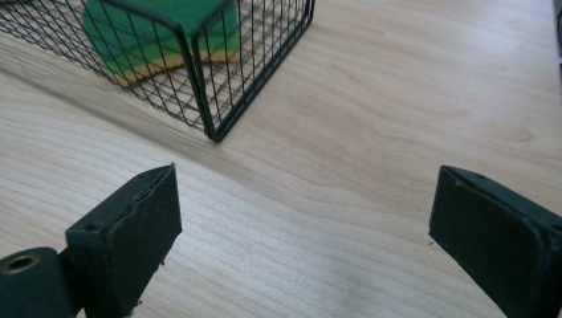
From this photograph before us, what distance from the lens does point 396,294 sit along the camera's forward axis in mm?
135

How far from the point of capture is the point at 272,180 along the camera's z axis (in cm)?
16.4

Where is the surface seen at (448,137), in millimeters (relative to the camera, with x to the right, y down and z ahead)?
(108, -14, 185)

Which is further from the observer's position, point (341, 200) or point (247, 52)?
point (247, 52)

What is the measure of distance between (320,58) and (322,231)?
133 mm

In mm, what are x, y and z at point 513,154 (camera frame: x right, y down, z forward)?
(147, -3, 180)

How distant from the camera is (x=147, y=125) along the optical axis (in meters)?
0.180

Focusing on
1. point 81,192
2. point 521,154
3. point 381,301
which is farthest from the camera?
point 521,154

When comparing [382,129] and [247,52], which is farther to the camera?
[247,52]

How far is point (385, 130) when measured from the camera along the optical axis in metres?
0.185

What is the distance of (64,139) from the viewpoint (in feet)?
0.565

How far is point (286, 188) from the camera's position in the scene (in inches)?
6.35

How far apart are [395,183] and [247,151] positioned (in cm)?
8.8

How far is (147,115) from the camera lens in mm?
184

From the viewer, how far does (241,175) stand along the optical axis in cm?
16.4

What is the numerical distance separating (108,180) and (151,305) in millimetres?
73

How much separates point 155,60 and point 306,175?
126 mm
